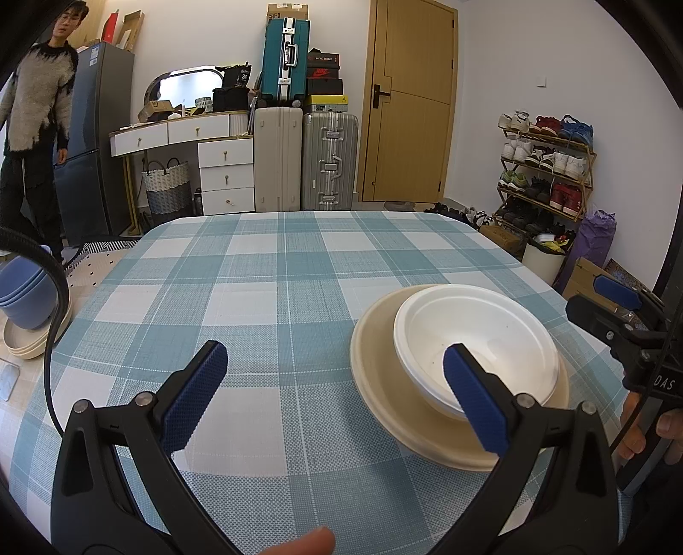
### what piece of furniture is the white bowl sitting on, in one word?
table

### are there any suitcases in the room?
yes, there are a few suitcases by the back wall.

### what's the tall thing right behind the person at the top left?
it's a dark grey fridge.

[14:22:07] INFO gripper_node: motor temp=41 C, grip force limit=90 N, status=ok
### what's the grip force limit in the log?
90 N

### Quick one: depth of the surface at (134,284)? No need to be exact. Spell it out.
thirty-one centimetres

